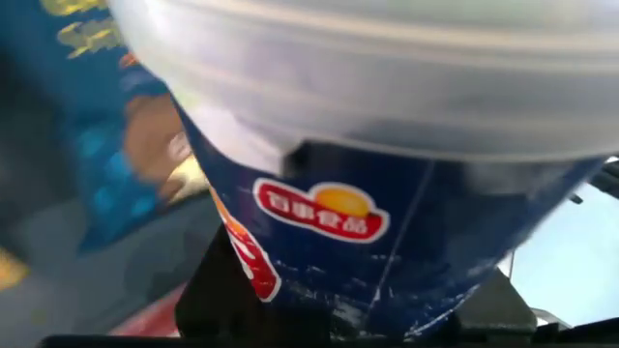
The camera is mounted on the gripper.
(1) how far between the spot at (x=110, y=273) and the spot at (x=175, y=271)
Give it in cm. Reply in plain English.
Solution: From the spot at (x=110, y=273) to the spot at (x=175, y=271) it is 5.3 centimetres.
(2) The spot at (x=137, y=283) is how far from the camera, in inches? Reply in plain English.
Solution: The camera sees the spot at (x=137, y=283) at a depth of 11.0 inches.
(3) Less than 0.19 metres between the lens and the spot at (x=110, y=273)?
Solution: no
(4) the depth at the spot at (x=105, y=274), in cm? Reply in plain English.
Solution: From where the picture was taken, the spot at (x=105, y=274) is about 27.7 centimetres away.
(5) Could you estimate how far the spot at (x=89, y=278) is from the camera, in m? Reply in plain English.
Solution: From where the picture was taken, the spot at (x=89, y=278) is about 0.271 metres away.
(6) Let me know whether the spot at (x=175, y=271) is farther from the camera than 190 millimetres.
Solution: yes
